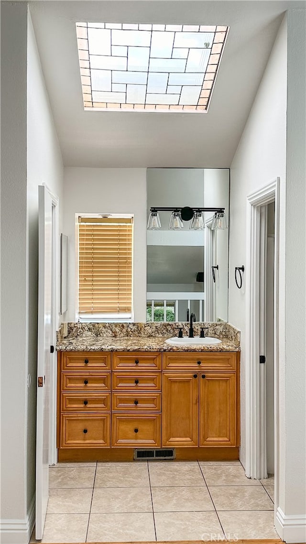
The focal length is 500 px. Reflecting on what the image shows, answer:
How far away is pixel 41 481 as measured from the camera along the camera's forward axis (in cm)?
275

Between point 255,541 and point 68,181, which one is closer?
point 255,541

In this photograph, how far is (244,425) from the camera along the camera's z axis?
3768 mm

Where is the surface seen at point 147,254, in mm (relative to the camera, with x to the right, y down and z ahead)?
(-45, -162, 4492)

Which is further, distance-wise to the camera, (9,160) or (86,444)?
(86,444)

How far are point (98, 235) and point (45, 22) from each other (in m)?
2.00

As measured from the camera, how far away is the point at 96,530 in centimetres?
286

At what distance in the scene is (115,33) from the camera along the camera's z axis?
10.0 feet

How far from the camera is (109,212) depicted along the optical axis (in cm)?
448

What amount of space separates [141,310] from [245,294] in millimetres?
1095

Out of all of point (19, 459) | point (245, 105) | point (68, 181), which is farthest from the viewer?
point (68, 181)

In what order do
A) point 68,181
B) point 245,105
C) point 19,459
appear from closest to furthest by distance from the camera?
1. point 19,459
2. point 245,105
3. point 68,181

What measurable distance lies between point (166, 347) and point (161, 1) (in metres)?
2.38

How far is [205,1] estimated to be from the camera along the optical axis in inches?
107

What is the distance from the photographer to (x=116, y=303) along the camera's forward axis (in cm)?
454

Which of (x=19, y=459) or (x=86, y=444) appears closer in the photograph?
(x=19, y=459)

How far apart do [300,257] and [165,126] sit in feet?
5.55

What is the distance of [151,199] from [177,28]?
1.69m

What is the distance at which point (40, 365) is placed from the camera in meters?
2.77

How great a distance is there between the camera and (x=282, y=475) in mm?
2816

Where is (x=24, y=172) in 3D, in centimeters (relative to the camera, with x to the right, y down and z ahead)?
(-71, -55, 274)

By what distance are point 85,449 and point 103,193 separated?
2180 millimetres

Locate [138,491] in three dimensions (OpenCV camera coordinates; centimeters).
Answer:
(-10, 149, 337)
